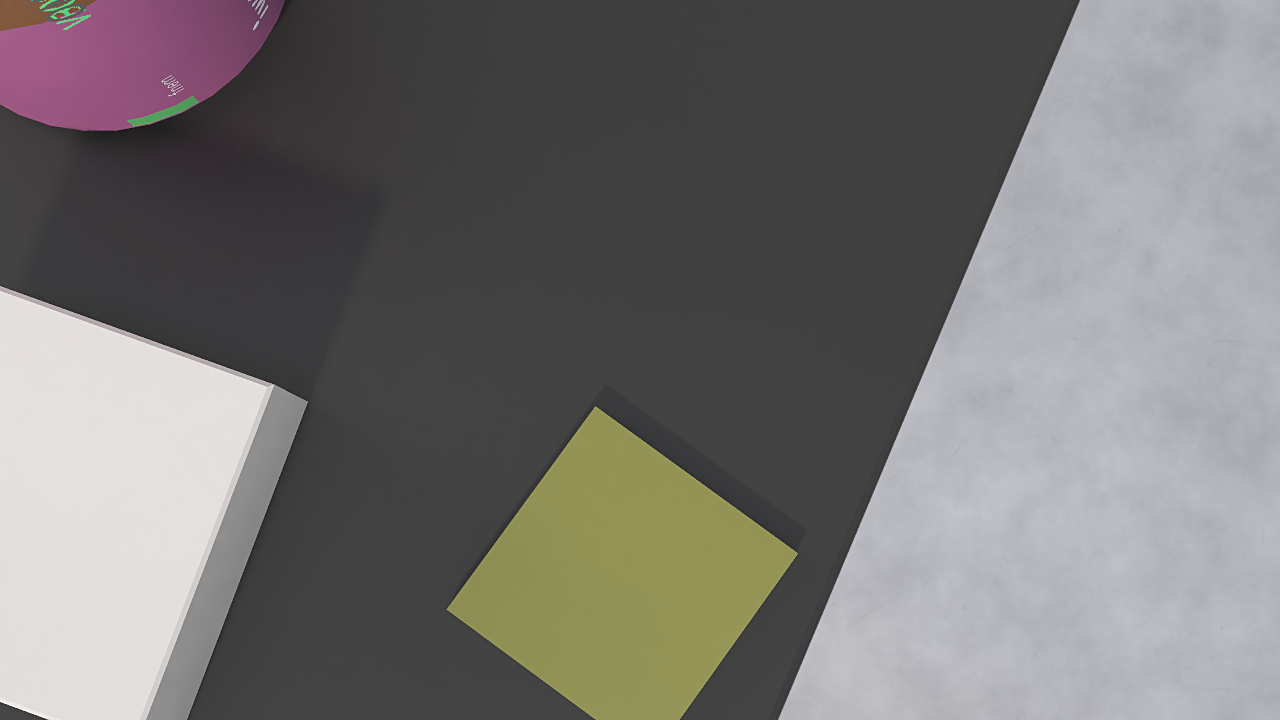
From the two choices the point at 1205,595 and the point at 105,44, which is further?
the point at 1205,595

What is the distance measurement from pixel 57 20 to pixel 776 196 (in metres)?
0.137

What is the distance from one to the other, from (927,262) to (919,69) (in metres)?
0.038

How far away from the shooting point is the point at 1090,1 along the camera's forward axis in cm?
129.0

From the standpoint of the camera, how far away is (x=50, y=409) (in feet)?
1.025

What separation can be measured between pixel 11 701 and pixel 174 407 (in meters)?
0.056

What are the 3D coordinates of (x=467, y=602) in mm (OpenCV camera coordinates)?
(-32, 45, 339)

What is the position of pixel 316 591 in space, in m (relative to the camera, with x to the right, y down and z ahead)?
(-0.061, 0.044, 0.343)

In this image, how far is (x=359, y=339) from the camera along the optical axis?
0.349m

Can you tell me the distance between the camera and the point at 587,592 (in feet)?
1.114

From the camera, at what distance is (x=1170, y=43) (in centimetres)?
128.7

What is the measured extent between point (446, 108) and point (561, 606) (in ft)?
0.323

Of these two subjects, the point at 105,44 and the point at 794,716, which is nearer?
the point at 105,44

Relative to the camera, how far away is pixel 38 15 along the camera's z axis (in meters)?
0.279

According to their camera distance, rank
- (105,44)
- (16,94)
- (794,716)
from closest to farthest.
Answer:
1. (105,44)
2. (16,94)
3. (794,716)

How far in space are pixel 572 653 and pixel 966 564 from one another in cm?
94.1

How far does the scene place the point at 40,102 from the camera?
0.326 meters

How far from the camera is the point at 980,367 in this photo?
4.135 feet

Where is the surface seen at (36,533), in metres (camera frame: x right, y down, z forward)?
(-0.103, 0.029, 0.310)

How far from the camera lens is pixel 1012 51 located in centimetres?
35.6

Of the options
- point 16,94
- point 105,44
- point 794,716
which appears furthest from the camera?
point 794,716

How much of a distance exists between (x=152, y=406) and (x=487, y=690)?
0.270 ft
